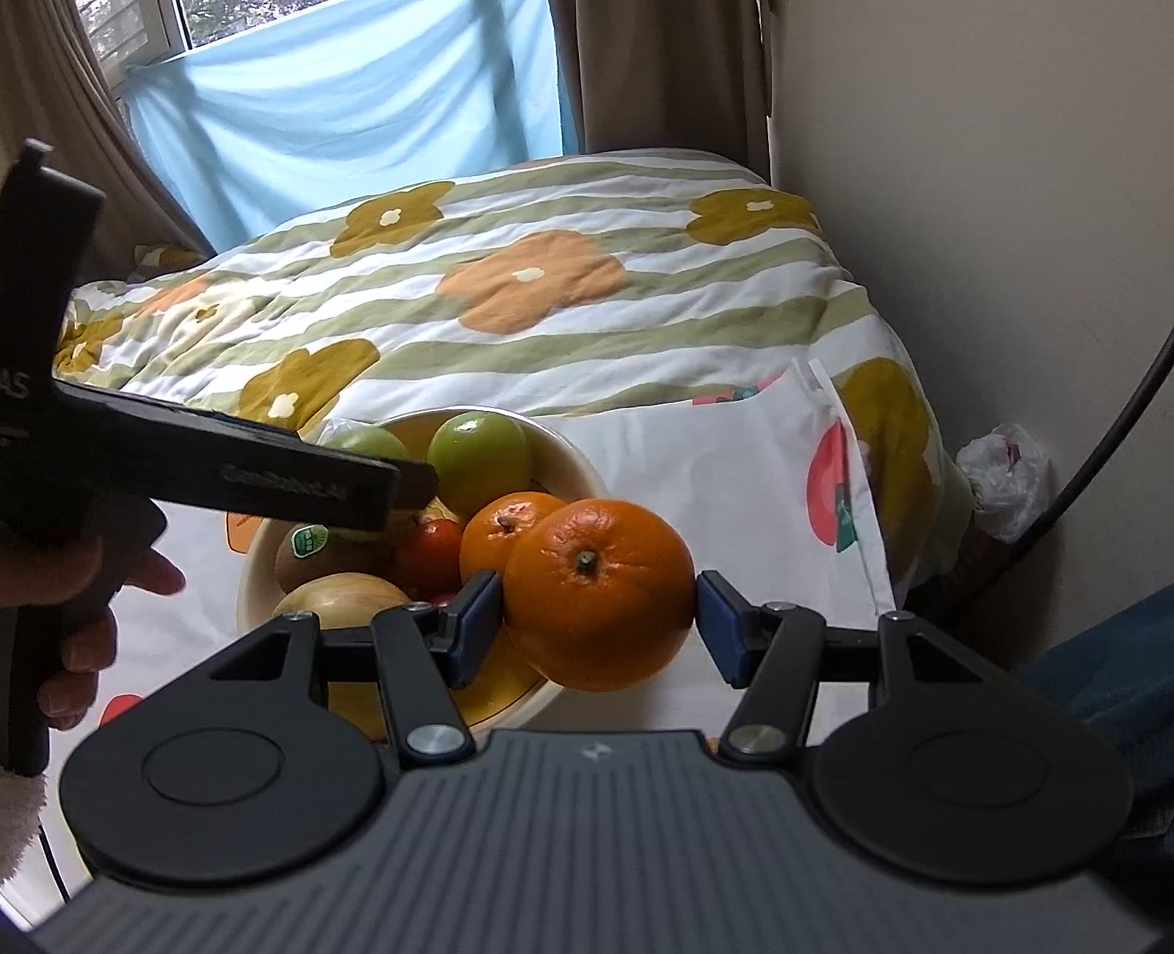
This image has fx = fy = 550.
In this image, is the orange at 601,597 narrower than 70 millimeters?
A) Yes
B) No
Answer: A) Yes
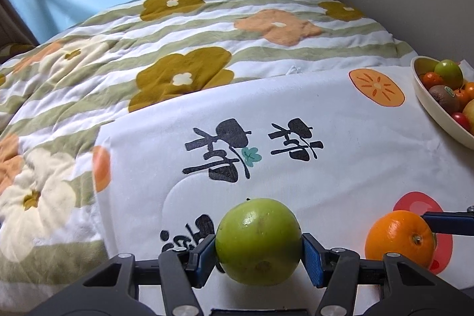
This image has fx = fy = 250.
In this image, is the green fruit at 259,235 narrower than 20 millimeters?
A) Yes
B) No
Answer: B) No
